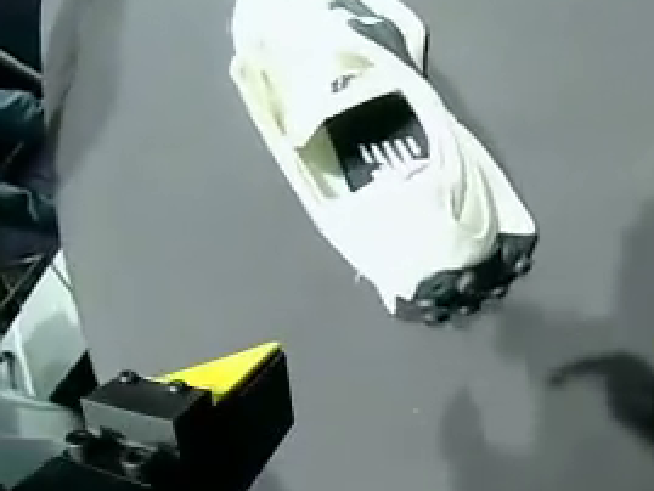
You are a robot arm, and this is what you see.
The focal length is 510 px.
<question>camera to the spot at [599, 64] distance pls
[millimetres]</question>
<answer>252 mm</answer>
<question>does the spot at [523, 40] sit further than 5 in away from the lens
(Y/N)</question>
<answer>Y</answer>
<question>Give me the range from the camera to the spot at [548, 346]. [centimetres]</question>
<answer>24.4 cm</answer>
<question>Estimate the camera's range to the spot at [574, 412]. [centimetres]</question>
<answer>23.0 cm</answer>
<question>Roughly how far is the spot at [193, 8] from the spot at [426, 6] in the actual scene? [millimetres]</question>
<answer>260 mm</answer>
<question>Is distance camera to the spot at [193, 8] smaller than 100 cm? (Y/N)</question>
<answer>Y</answer>
